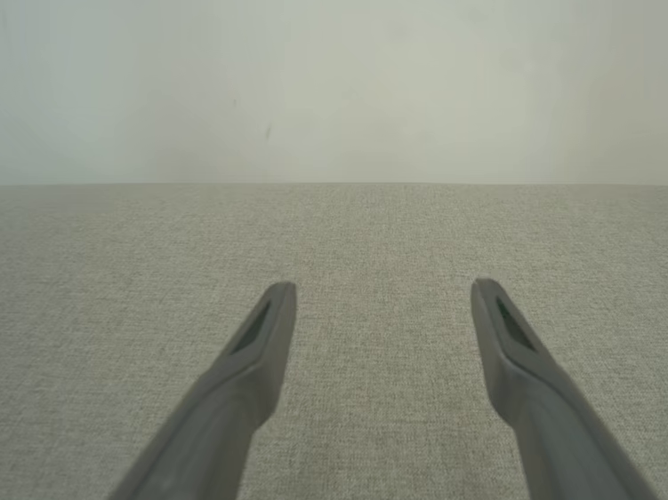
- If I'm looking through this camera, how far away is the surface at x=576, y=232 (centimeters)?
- The photo places the surface at x=576, y=232 at a depth of 27.7 centimeters.
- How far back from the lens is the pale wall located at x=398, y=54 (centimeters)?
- The photo places the pale wall located at x=398, y=54 at a depth of 46.5 centimeters.
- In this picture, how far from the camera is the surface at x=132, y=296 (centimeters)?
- Seen from the camera, the surface at x=132, y=296 lies at a depth of 24.2 centimeters.
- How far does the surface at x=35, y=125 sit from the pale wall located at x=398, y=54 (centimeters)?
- The pale wall located at x=398, y=54 and the surface at x=35, y=125 sit about 42.9 centimeters from each other.
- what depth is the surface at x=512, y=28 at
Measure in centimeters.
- The distance from the camera to the surface at x=512, y=28 comes out to 43.6 centimeters.
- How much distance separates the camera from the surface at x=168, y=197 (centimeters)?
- The surface at x=168, y=197 has a depth from the camera of 36.6 centimeters.
